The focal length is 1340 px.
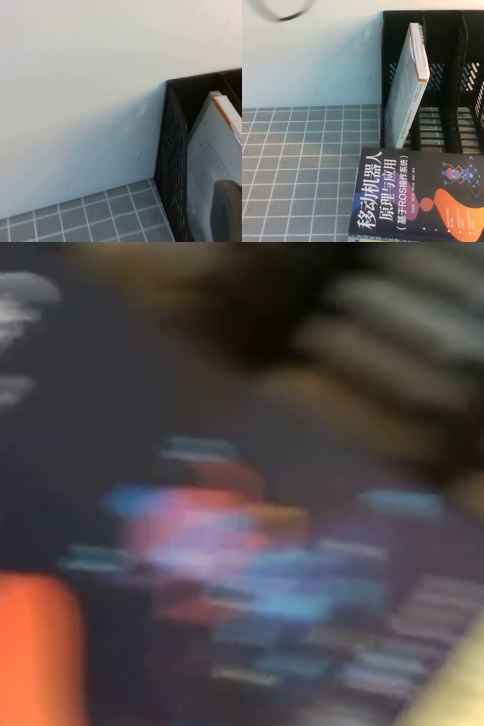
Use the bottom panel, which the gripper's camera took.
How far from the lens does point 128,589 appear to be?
33.0 cm

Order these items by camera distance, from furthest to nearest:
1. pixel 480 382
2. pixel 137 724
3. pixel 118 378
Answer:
pixel 480 382 → pixel 118 378 → pixel 137 724

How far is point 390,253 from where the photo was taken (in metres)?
0.451

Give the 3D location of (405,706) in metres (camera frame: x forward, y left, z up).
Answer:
(0.325, -0.039, -0.053)

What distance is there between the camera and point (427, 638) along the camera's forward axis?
33.2cm

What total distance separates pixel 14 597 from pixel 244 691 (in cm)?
6.1

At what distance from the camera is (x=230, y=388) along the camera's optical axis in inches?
14.20

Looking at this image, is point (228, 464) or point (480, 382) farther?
point (480, 382)

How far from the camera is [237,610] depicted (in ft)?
1.085

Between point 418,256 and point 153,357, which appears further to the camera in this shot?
point 418,256

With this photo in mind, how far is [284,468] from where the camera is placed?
351 millimetres

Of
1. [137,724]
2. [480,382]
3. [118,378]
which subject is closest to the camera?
[137,724]

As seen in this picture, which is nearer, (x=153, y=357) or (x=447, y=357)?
(x=153, y=357)

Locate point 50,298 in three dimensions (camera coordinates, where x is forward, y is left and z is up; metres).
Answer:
(0.369, 0.053, 0.051)

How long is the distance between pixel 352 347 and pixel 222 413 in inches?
3.49

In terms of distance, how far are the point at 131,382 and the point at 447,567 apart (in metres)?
0.095

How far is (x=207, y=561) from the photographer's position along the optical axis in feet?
1.103

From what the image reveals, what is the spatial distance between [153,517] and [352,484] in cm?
5.2

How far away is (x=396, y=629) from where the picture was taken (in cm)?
33.2

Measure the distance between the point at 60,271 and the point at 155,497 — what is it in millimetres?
75

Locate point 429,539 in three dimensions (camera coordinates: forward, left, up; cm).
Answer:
(34.4, -4.6, -1.4)

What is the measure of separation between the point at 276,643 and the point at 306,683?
0.47 inches

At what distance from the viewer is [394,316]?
1.443 feet
